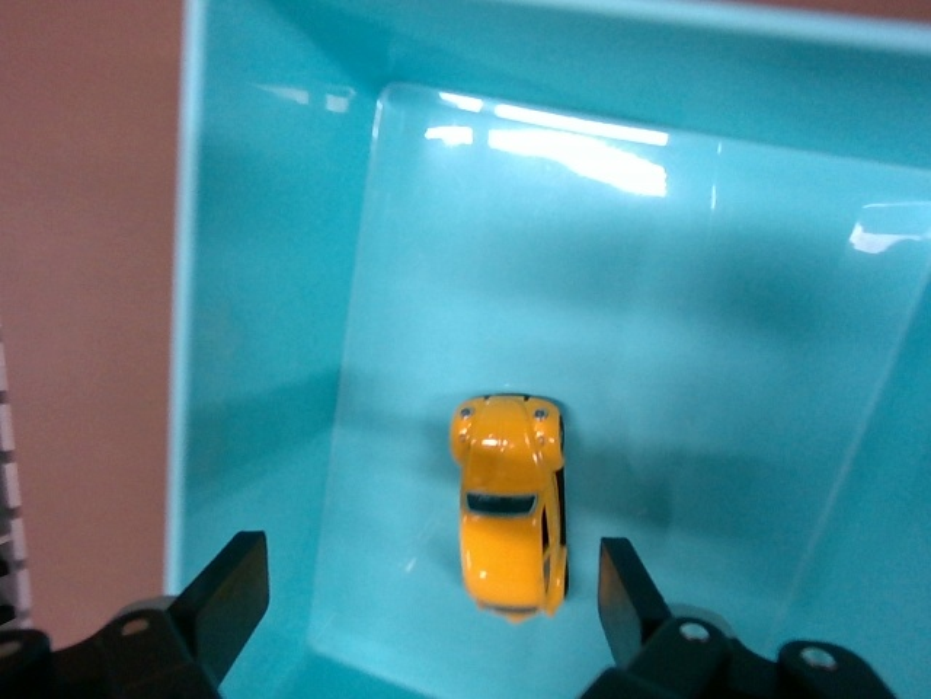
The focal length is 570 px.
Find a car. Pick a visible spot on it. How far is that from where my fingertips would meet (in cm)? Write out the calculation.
Where the fingertips would meet: pixel (434, 569), depth ≈ 16.4 cm
Car: pixel (509, 503), depth ≈ 22.7 cm
Forward = object depth − fingertip depth = 22.7 − 16.4 = 6.3 cm
Right of the fingertips ≈ 2.6 cm
Down from the fingertips ≈ -0.3 cm
Distance = √(forward² + right² + down²) = √(6.3² + 2.6² + (-0.3)²) = 6.8 cm
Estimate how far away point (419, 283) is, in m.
0.255
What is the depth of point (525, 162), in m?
0.232
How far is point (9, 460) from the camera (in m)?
0.342
